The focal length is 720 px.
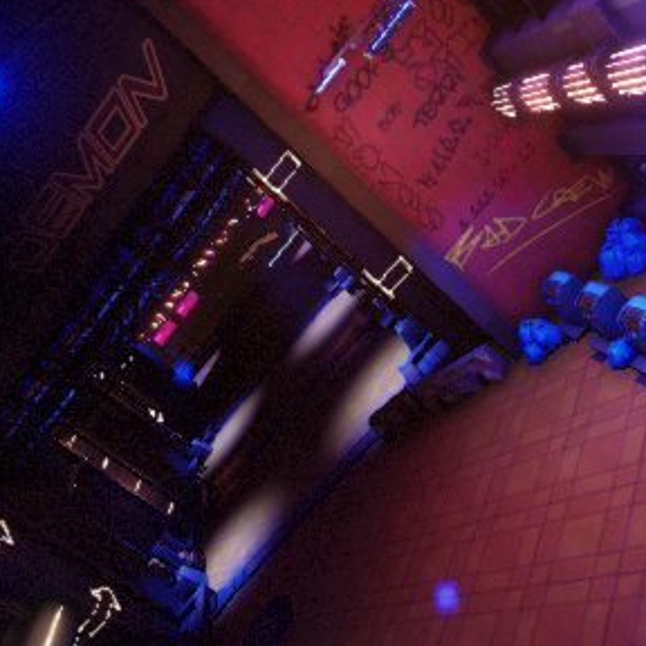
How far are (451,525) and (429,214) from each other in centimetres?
699

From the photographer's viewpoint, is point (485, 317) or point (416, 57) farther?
point (485, 317)

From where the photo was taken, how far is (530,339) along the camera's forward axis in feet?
55.6

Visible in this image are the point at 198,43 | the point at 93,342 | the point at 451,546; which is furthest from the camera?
the point at 93,342

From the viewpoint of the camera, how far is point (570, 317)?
646 inches

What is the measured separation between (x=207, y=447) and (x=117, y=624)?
654 inches

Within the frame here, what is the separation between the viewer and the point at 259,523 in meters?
24.0

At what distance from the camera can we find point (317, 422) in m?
26.4

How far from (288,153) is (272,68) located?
2673 millimetres

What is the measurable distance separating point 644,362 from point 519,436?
2.96 metres

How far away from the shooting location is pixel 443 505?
15.8 meters

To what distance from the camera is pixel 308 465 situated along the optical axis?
2414 centimetres

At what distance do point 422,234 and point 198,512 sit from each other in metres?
17.4

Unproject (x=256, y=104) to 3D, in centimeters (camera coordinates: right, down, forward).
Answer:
(-140, -427, 1597)

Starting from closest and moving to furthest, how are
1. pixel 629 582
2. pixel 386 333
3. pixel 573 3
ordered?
pixel 629 582
pixel 573 3
pixel 386 333

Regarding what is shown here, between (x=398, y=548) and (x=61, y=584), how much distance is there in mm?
10656

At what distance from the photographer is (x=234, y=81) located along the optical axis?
15834mm

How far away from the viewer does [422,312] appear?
19.7 meters

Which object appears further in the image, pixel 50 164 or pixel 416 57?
pixel 50 164

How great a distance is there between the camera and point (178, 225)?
22.9 m

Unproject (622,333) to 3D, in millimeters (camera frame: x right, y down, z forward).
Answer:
(5908, 349, 14703)

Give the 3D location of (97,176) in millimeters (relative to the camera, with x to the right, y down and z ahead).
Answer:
(-5324, -3240, 17713)

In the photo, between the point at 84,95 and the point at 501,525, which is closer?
the point at 501,525
